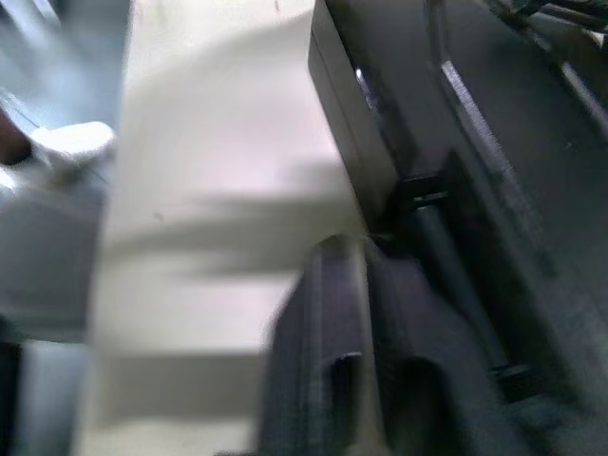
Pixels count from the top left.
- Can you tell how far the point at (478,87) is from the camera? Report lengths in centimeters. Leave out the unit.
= 9.4
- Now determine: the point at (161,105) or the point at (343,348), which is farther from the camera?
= point at (161,105)
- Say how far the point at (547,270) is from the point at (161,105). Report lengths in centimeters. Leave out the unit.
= 12.3
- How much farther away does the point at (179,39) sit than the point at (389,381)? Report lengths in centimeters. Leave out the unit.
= 8.3
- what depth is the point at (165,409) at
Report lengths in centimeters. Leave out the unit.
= 8.4
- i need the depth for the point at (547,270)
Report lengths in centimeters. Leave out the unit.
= 7.2
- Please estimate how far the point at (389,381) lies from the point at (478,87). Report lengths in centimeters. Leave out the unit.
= 7.5
